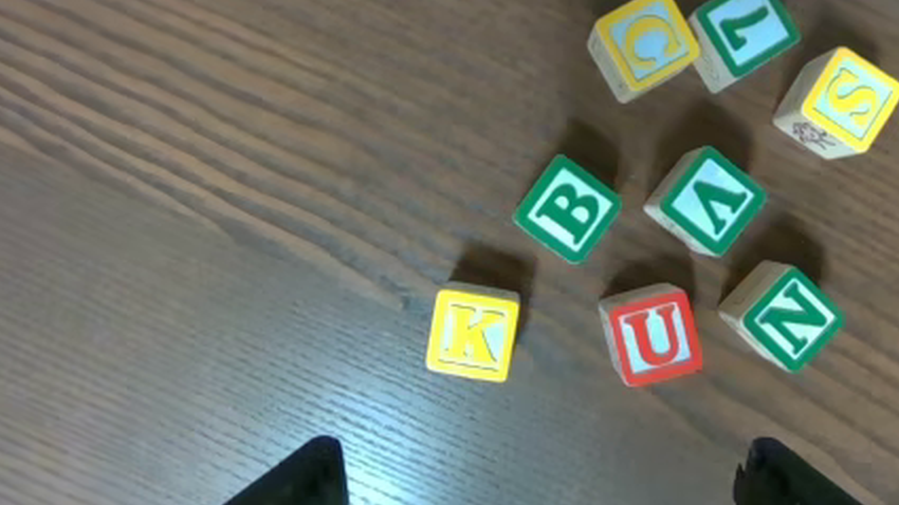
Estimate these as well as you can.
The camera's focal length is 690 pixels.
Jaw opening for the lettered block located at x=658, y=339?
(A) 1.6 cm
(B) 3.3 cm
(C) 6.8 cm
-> B
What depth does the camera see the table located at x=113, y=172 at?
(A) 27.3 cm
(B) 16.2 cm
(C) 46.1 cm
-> A
